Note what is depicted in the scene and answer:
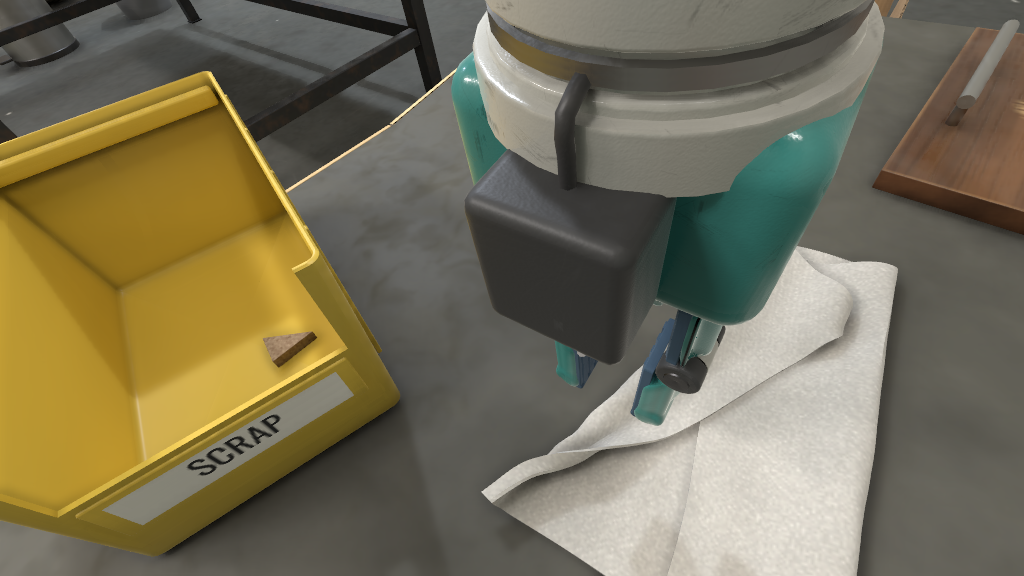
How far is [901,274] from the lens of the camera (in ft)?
0.97

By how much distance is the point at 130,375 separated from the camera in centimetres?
31.2

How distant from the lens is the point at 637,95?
0.222ft

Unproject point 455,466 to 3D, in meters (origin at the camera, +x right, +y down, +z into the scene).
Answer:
(-0.030, 0.095, 0.252)

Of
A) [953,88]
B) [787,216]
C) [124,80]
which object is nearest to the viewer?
[787,216]

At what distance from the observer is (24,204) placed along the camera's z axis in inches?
12.04

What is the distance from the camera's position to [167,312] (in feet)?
1.14

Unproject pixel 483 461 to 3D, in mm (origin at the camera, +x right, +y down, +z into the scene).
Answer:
(-15, 93, 252)

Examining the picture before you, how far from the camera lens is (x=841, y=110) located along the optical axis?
2.81 inches

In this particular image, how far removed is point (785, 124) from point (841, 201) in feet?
1.12

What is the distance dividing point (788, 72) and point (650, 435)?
20.8 cm

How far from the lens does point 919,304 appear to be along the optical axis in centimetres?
28.0

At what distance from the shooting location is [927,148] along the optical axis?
0.34 m

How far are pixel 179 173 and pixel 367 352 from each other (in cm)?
23.4

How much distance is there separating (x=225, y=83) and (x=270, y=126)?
84.1 centimetres

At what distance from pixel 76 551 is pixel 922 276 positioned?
1.661ft

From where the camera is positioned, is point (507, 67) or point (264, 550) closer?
point (507, 67)

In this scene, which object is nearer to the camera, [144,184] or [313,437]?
[313,437]

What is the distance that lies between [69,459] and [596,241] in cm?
28.3

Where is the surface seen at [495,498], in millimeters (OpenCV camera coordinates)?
(-8, 99, 223)

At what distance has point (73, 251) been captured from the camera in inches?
13.21

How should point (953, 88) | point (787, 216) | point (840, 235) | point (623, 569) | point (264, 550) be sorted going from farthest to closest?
point (953, 88), point (840, 235), point (264, 550), point (623, 569), point (787, 216)

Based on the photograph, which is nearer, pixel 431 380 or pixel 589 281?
pixel 589 281
